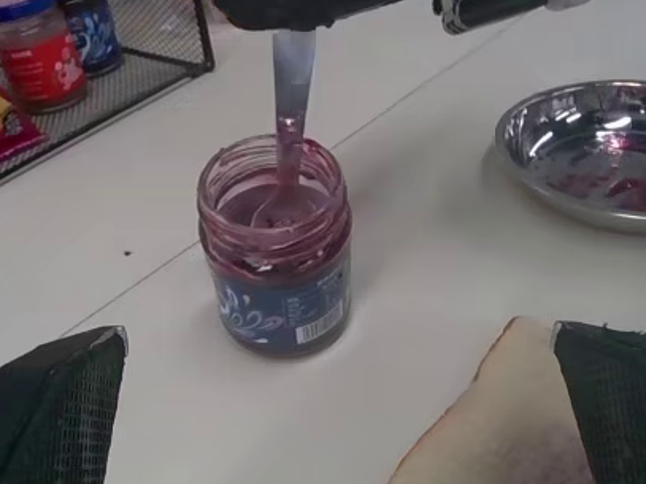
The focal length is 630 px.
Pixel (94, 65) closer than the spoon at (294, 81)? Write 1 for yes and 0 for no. 0
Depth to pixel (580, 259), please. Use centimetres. It's about 30.0 centimetres away.
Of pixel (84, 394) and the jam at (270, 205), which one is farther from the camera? The jam at (270, 205) is the farther one.
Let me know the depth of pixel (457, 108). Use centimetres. About 42.7 centimetres from the camera.
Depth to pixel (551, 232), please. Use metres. Its depth is about 0.317 metres.
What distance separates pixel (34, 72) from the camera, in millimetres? Estimated at 459 millimetres.
